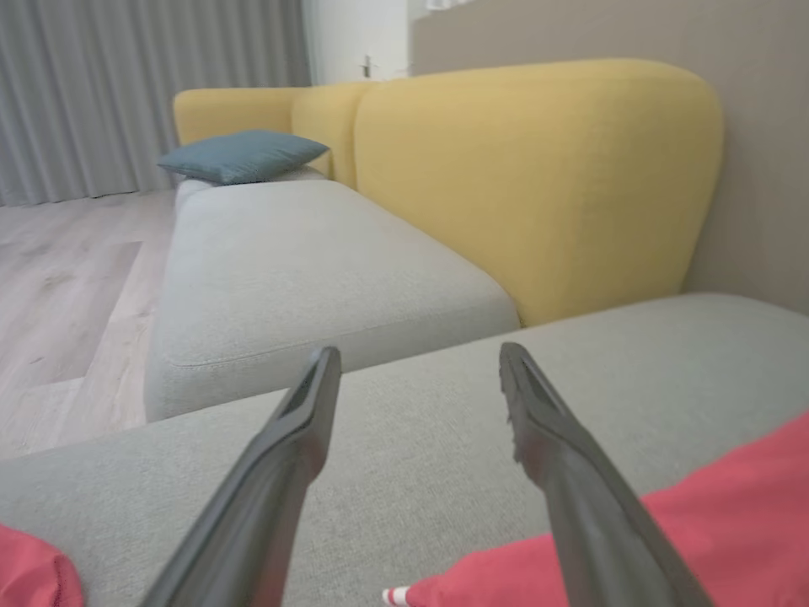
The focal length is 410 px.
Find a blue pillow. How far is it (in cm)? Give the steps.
Location: (240, 155)
Edge pixels: (158, 165), (328, 149)
Span in pixels = sqrt((328 - 158)**2 + (165 - 149)**2) = 171 px
Real span ~ 64.7 cm
Depth = focal length * real span / span in pixels = 410 * 64.7 / 171 = 155.1 cm
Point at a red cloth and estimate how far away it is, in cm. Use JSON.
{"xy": [764, 498], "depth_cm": 24.3}
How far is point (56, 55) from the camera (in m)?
2.52
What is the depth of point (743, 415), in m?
0.35
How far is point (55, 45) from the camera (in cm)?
249.2
